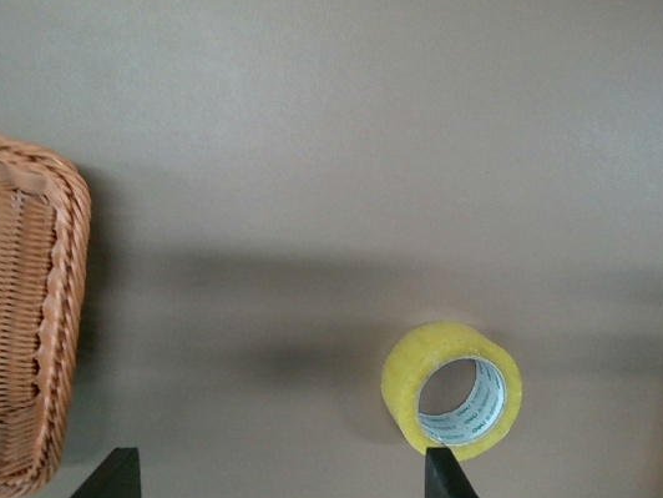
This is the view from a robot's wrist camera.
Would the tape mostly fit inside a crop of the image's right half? yes
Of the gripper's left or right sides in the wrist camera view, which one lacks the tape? left
